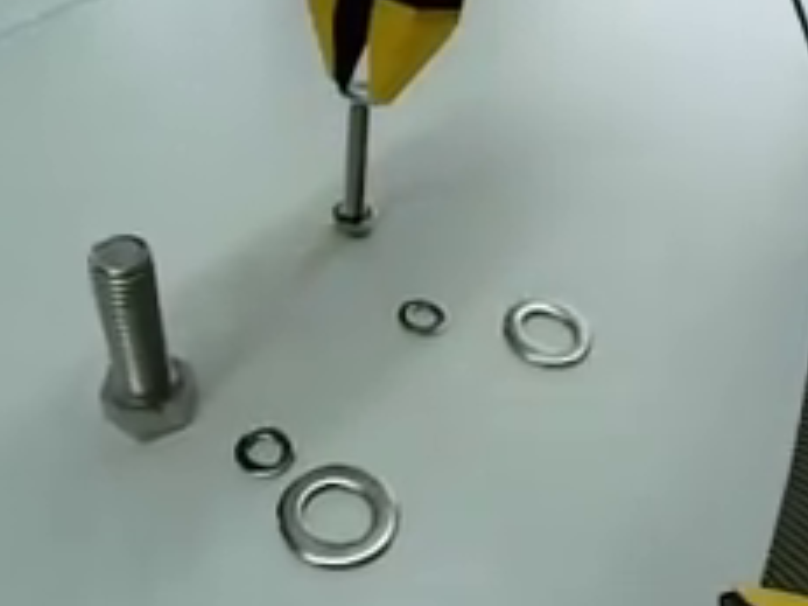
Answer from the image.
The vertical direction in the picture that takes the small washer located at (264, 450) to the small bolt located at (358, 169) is up.
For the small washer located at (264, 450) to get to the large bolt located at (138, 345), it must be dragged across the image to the left.
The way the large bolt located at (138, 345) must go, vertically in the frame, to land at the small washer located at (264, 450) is down.
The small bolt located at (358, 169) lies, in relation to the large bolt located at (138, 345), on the right side of it in the image.
